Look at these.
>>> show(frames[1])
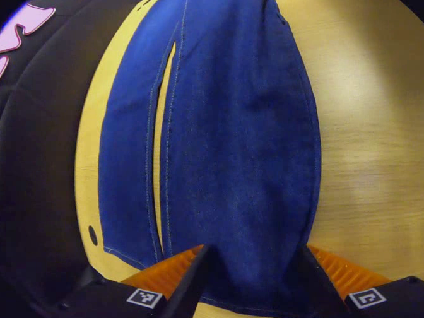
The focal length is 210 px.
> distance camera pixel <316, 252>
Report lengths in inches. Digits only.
3.8
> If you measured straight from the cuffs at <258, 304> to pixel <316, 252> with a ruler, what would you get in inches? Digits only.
2.9
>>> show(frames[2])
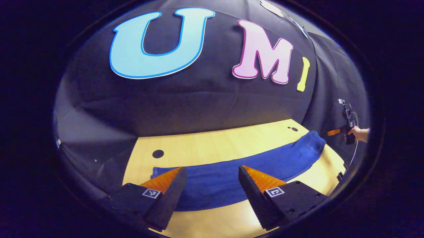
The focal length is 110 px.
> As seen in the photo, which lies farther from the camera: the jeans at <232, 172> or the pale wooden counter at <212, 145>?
pale wooden counter
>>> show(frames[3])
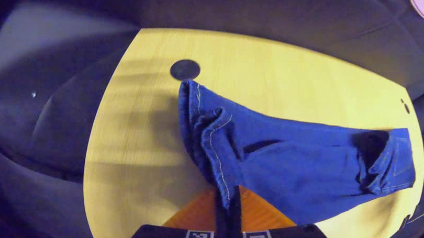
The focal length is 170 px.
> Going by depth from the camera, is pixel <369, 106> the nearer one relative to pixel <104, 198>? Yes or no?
No
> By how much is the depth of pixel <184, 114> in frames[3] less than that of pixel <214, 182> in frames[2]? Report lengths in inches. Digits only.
3.8
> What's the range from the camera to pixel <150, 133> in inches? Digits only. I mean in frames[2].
18.6
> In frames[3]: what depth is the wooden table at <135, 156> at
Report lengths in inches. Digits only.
8.7
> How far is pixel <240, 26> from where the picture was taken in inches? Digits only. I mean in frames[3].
11.8
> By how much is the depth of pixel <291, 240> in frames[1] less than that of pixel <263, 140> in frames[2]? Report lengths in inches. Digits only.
14.9
